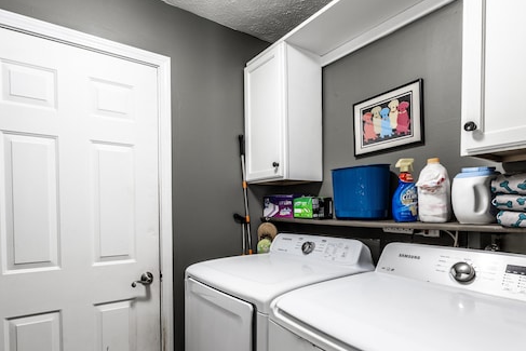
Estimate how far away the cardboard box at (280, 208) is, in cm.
221.1
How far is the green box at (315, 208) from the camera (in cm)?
194.9
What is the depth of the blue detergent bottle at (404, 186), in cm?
149.2
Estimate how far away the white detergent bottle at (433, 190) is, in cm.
134.0
